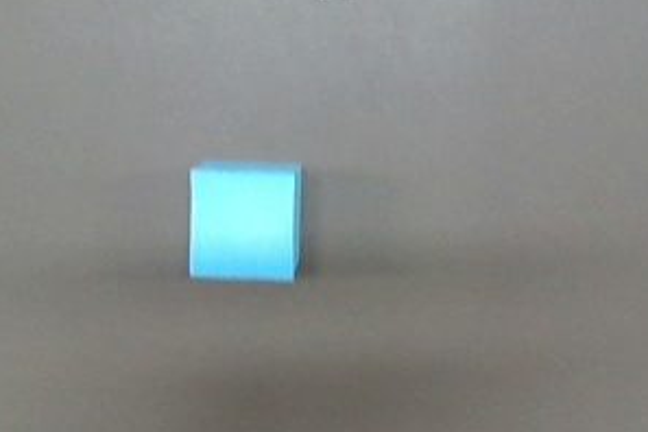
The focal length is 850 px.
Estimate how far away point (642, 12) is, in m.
0.500
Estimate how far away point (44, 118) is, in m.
0.513
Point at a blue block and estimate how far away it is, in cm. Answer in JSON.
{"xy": [243, 223], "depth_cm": 47.1}
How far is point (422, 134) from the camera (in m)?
0.515
